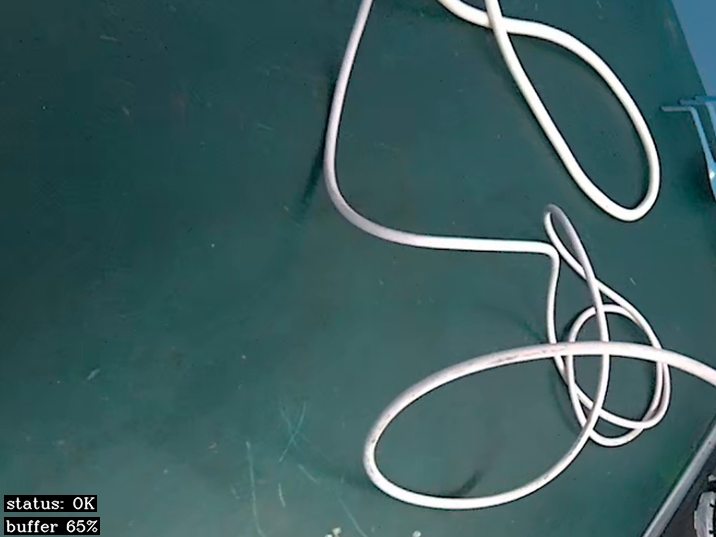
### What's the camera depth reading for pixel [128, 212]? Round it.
0.28 metres

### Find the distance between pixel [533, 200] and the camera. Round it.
0.41 metres

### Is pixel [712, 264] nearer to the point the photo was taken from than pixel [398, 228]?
No

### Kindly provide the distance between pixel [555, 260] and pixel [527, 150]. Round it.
0.06 metres

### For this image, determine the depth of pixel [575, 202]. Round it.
0.43 metres

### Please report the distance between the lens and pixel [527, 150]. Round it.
0.41 metres

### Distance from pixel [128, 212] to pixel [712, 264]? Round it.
0.41 metres

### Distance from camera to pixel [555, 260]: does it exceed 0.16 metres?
Yes

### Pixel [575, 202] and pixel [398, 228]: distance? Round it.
0.14 metres

